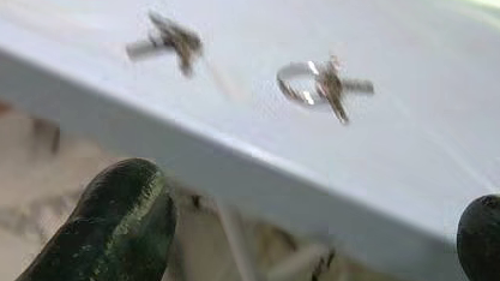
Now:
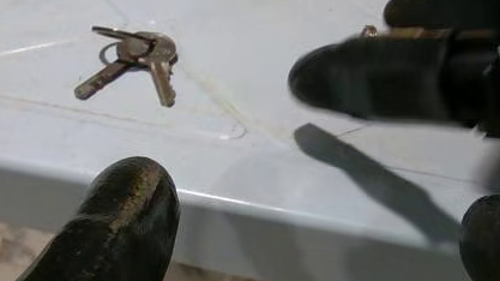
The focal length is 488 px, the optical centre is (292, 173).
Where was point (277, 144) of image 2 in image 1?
[248, 111]
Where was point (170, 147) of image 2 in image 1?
[176, 94]
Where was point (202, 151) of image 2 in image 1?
[196, 102]
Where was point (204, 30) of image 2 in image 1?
[225, 37]
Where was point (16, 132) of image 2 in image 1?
[79, 62]
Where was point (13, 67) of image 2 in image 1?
[89, 27]
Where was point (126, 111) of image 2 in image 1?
[154, 68]
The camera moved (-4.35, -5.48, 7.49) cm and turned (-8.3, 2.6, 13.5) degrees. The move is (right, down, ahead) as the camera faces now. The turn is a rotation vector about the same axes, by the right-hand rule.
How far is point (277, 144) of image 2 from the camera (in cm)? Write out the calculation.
Match in image 1: (248, 111)
Lens distortion: small
Corrected for the turn = (248, 111) rotated by (8.3, -2.6, -13.5) degrees = (202, 53)
Disparity in y = 53 - 144 = -91 px
Pixels from centre = 53 - 173 = -120 px
Depth = (focal length * move down - pixels from centre * move ahead) / disparity = (488 * (-5.48) - (-120) * 7.49) / (-91) = (-2674.24 - (-898.8)) / (-91) = -1775.44 / (-91) = 19.5 cm
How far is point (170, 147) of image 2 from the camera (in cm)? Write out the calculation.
Match in image 1: (176, 94)
Lens distortion: small
Corrected for the turn = (176, 94) rotated by (8.3, -2.6, -13.5) degrees = (124, 52)
Disparity in y = 52 - 147 = -95 px
Pixels from centre = 52 - 173 = -121 px
Depth = (focal length * move down - pixels from centre * move ahead) / disparity = (488 * (-5.48) - (-121) * 7.49) / (-95) = (-2674.24 - (-906.29)) / (-95) = -1767.95 / (-95) = 18.6 cm
